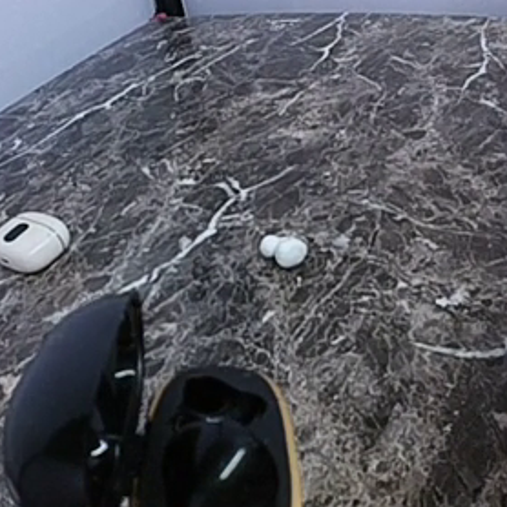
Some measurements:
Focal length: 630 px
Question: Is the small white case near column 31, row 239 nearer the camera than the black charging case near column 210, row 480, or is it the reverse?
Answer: the black charging case

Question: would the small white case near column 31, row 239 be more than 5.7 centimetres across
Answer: no

